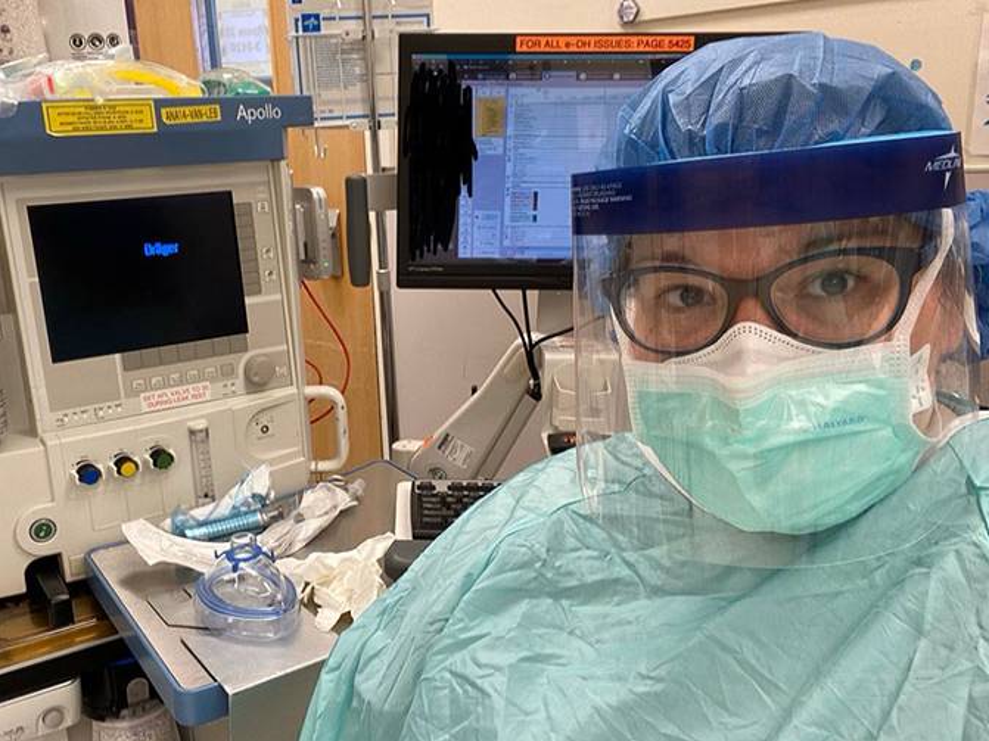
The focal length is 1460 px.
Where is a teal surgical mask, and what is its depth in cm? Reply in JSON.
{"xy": [789, 422], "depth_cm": 67.7}
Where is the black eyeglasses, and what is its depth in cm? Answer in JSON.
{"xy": [784, 295], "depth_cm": 68.4}
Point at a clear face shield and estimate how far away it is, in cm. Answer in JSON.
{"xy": [774, 345], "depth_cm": 68.0}
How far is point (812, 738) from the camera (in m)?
0.66
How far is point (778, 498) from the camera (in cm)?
68.5
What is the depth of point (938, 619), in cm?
65.1
